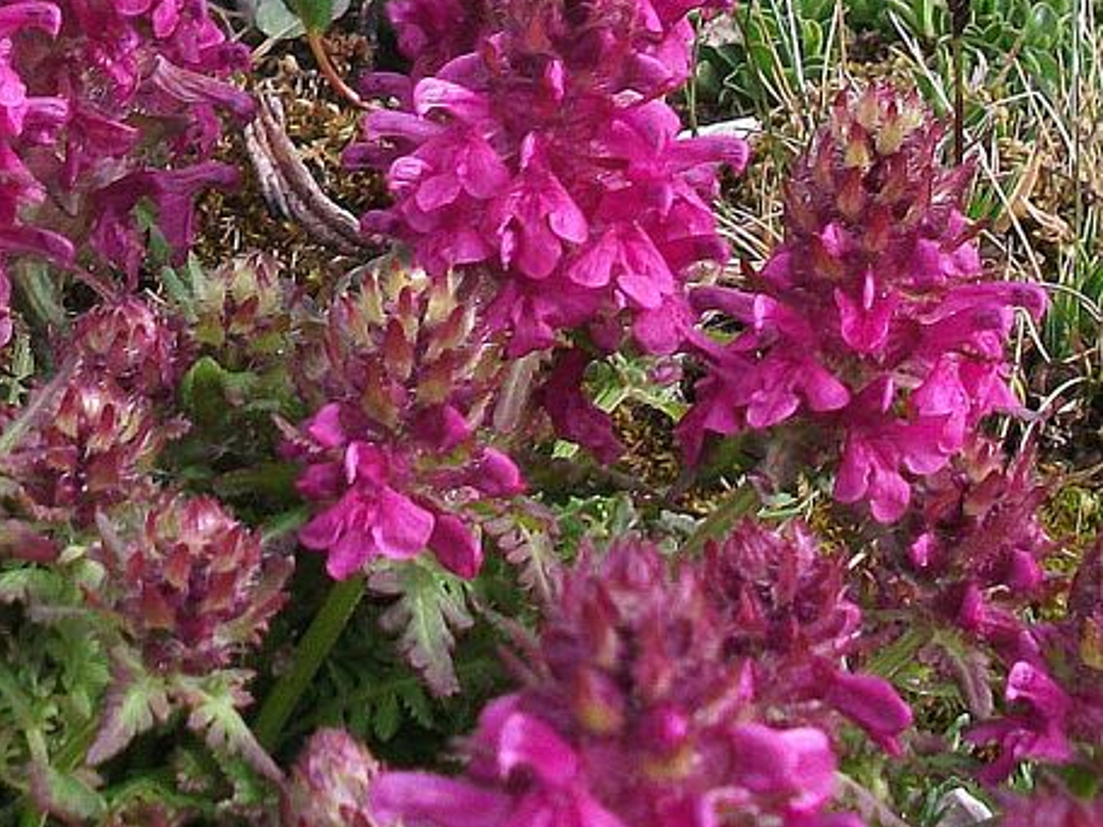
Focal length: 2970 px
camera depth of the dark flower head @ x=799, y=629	344 mm.
